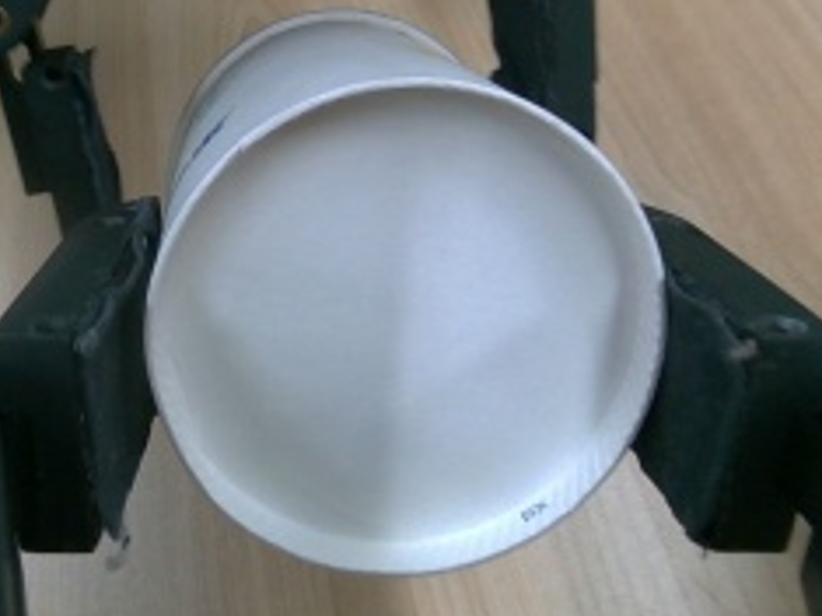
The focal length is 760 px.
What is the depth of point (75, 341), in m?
0.07
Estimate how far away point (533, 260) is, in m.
0.08
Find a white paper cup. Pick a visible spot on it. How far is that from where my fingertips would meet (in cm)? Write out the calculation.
Where the fingertips would meet: pixel (373, 257), depth ≈ 11.2 cm
White paper cup: pixel (404, 323), depth ≈ 8.2 cm
Ahead = object depth − fingertip depth = 8.2 − 11.2 = -3.0 cm
Right of the fingertips ≈ 0.1 cm
Down from the fingertips ≈ 0.5 cm
Distance = √(ahead² + right² + down²) = √((-3.0)² + 0.1² + 0.5²) = 3.0 cm
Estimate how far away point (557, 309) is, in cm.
8.2
